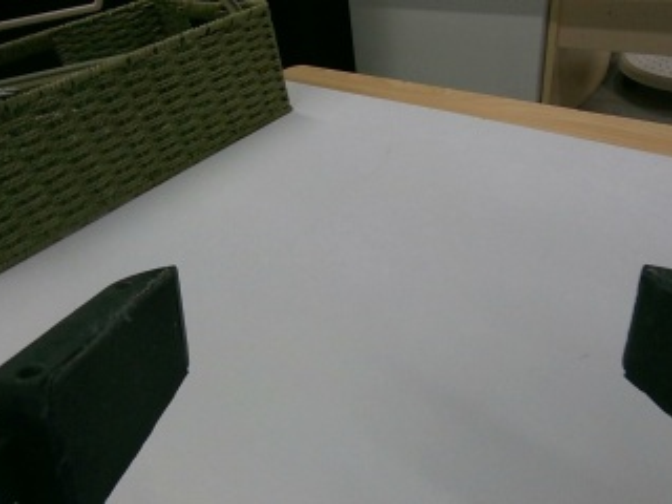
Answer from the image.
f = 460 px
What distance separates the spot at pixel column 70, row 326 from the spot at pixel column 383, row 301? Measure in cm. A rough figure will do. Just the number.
24

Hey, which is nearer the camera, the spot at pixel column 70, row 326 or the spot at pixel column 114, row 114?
spot at pixel column 70, row 326

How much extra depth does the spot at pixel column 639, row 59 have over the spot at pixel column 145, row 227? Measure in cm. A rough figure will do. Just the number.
116

